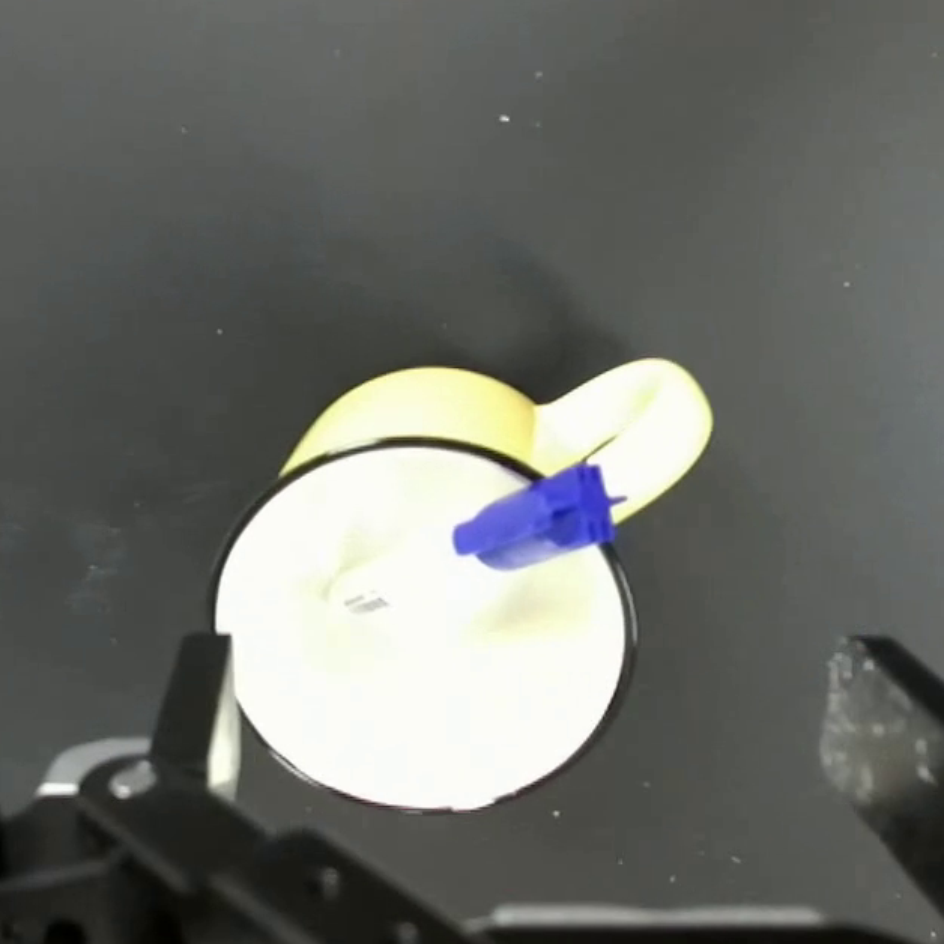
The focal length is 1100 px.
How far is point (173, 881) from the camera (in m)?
0.10
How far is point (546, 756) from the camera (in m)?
0.26
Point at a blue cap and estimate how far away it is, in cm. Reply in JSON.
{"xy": [549, 519], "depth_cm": 21.2}
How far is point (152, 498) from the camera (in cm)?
34.3
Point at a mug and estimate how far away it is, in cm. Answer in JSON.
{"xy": [423, 714], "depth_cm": 25.8}
